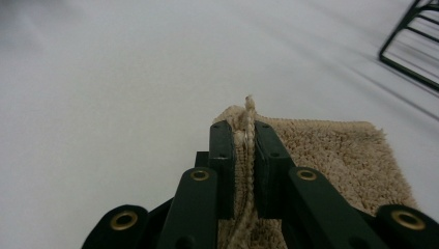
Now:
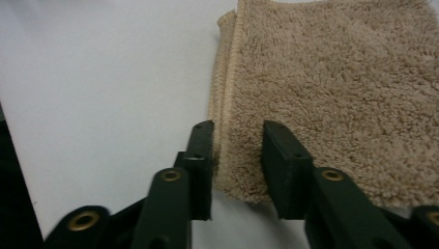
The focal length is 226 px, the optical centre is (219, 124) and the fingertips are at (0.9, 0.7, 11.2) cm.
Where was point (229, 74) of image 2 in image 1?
[109, 123]
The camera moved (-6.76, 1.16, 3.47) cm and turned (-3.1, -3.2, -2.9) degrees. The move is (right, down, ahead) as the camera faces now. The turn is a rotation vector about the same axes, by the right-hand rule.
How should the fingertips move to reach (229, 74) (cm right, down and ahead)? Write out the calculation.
Same point in image 1: (109, 123)
Lens distortion: small
Corrected for the turn = (109, 123) rotated by (3.1, 3.2, 2.9) degrees = (124, 106)
Parallax in x = 124 - 229 = -105 px
Pixels from centre = 124 - 219 = -95 px
Depth = (focal length · move right - pixels from centre · move ahead) / parallax = (226 · (-6.76) - (-95) · 3.47) / (-105) = (-1527.76 - (-329.65)) / (-105) = -1198.11 / (-105) = 11.4 cm
Right of the camera = (x - centre x) · depth / focal length = (229 - 219) · 11.4 / 226 = 0.5 cm
Down from the camera = (y - centre y) · depth / focal length = (74 - 124) · 11.4 / 226 = -2.5 cm
Offset = (right, down, depth) - fingertips = (0.5, -2.5, 11.4) - (0.9, 0.7, 11.2) = (-0.4, -3.2, 0.2) cm
Between the fingers? no
